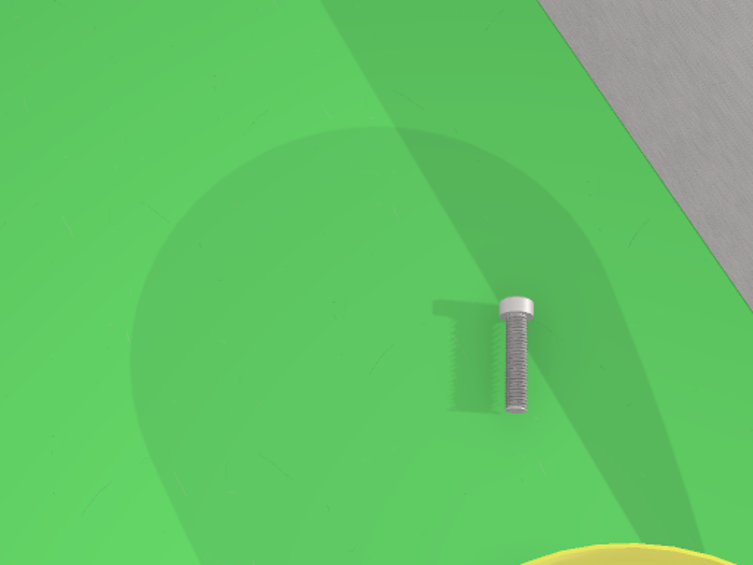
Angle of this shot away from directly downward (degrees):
22 deg
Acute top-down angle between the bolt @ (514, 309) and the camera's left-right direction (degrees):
87 deg
